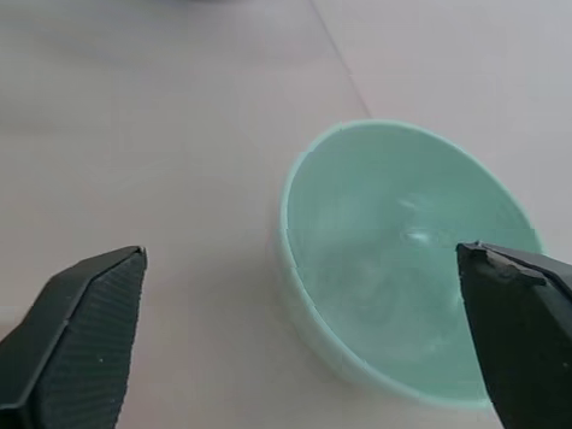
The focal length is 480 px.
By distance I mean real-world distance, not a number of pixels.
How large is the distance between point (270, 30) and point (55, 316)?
0.974 feet

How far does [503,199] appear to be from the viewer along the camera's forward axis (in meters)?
0.239

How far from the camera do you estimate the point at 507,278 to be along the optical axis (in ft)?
0.272

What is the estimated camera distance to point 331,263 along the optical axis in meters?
0.243

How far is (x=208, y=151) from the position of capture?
0.850 feet

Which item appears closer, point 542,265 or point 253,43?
point 542,265

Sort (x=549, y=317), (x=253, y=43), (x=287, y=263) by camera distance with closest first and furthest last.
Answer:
(x=549, y=317)
(x=287, y=263)
(x=253, y=43)

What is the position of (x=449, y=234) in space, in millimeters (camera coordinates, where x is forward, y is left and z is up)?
(254, -86, -10)

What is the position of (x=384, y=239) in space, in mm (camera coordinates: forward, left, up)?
(252, -51, -13)

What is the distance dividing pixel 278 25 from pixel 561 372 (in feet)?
1.014

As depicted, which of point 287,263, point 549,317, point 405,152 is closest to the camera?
point 549,317

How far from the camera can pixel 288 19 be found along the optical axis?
1.113 ft

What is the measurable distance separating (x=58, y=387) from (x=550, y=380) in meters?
0.068

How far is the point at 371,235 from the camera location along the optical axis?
9.82 inches

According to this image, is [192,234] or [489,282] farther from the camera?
[192,234]

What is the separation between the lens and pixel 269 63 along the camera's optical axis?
1.016 ft

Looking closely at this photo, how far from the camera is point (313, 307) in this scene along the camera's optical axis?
0.175 metres

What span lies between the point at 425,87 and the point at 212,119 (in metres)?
0.176

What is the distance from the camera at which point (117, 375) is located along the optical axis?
0.269 ft

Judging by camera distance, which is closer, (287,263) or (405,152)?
(287,263)

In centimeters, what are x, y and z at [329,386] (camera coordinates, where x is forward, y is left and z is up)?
(21.6, -1.9, -7.7)

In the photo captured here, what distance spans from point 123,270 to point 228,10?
27.5 cm

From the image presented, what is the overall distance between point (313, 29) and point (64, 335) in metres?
0.323
